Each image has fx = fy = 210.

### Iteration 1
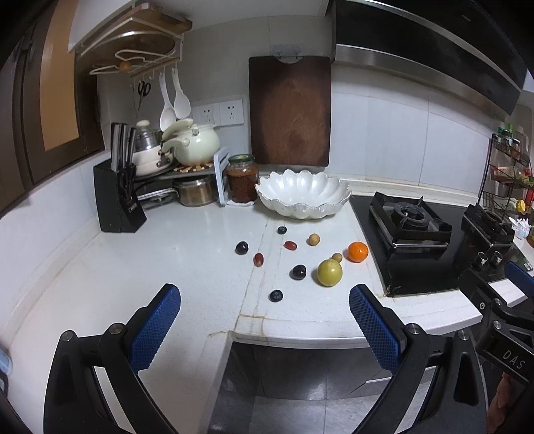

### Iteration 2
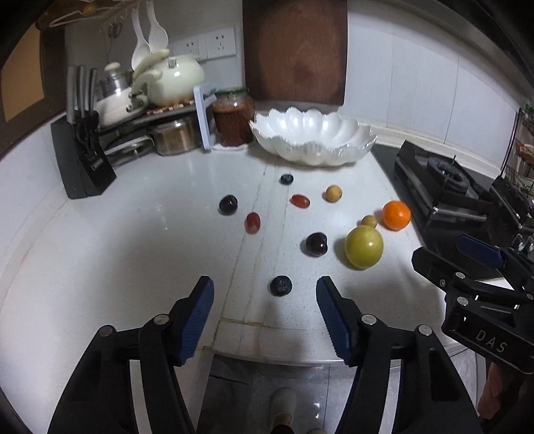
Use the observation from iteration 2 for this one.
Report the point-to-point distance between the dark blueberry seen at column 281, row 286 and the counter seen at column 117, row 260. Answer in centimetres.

23.5

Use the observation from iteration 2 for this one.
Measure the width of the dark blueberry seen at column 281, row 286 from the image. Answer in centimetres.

2.4

